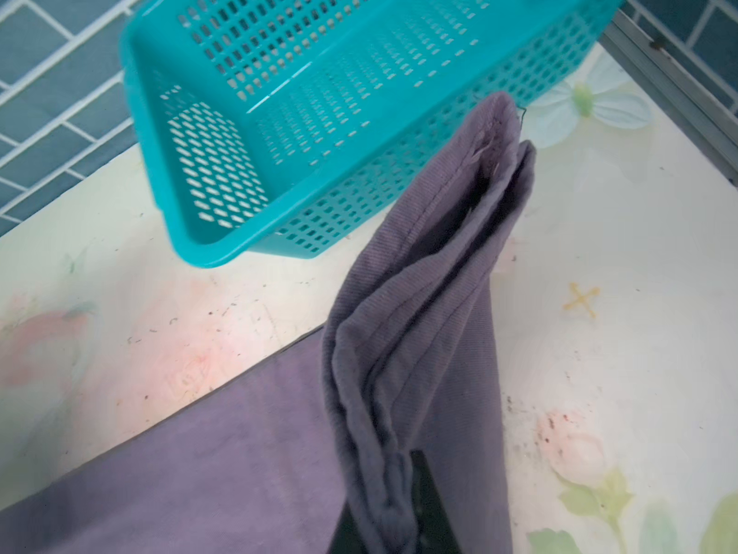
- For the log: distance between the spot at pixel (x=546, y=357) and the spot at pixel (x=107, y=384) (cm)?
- 40.5 centimeters
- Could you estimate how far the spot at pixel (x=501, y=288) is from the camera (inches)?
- 8.8 inches
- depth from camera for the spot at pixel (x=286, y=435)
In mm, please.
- 243 millimeters
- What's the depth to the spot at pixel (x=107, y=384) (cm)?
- 32.6 centimeters
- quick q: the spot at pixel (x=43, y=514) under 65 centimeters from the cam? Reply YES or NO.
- YES
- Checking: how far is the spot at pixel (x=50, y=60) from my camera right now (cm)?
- 35.7 centimeters
